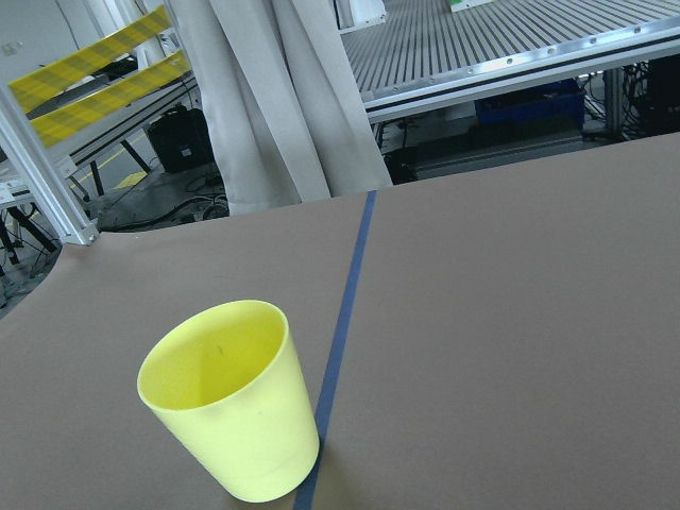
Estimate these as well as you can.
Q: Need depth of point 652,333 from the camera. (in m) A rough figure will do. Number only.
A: 0.29
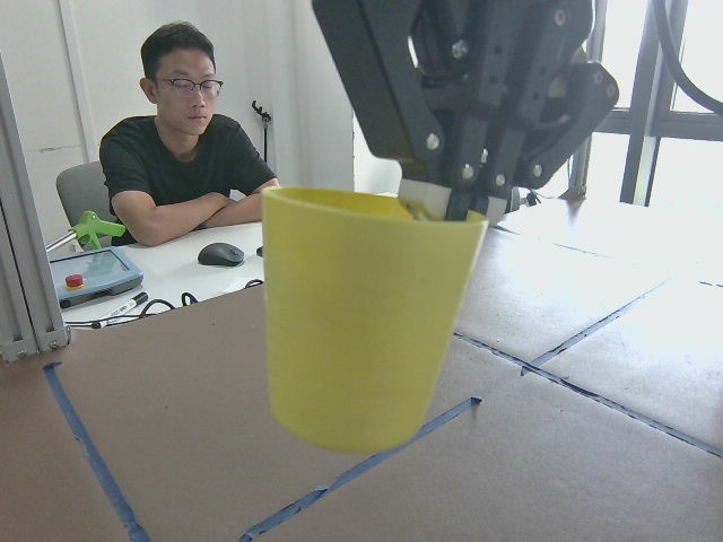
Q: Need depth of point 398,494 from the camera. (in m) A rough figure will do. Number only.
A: 0.40
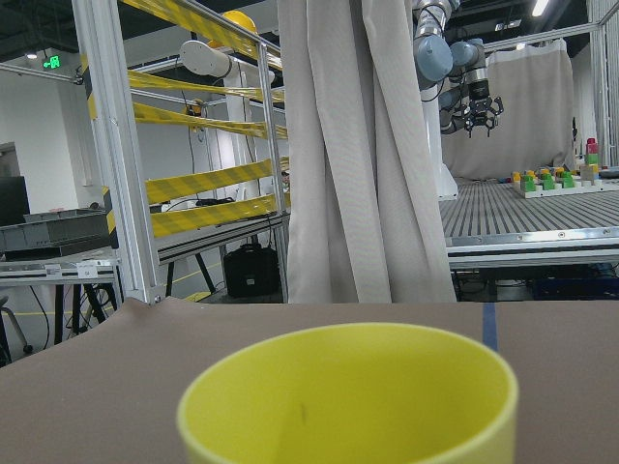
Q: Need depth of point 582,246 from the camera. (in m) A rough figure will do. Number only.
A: 0.93
